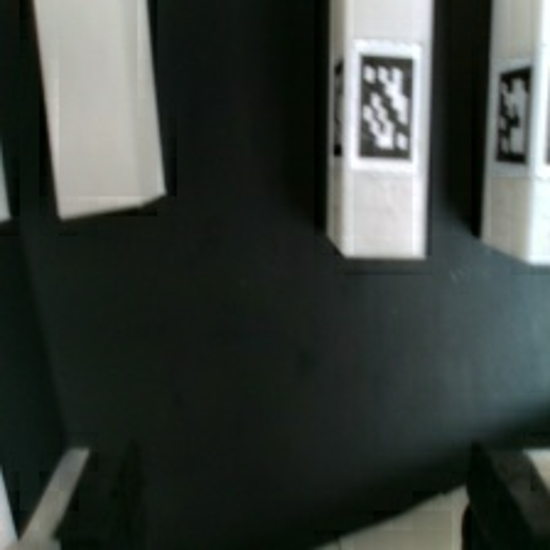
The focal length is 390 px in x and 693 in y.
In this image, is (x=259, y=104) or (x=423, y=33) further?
(x=259, y=104)

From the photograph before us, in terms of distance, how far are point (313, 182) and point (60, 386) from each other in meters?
0.13

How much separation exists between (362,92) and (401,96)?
0.54 inches

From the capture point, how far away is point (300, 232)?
0.17 meters

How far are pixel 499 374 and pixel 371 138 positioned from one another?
0.10m

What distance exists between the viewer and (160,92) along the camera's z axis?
0.17 metres

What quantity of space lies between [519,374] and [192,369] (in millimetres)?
150

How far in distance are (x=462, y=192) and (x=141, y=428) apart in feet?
0.52

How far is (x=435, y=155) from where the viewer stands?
0.17 m

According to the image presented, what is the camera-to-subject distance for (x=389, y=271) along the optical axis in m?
0.17

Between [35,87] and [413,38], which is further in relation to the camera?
[35,87]

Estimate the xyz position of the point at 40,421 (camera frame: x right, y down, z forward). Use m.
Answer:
(-0.112, 0.040, 0.182)

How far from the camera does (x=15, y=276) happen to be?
175mm

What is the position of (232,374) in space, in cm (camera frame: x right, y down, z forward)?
(-2.2, 2.7, 18.0)

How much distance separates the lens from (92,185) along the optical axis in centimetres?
14.1

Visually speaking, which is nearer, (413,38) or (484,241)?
(413,38)

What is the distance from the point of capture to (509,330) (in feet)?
0.58

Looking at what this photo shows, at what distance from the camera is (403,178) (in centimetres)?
13.9

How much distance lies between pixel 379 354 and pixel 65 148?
0.14 m

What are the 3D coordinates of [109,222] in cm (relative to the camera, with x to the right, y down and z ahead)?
(-7.5, -1.2, 17.3)

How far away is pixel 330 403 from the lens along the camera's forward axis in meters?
0.18
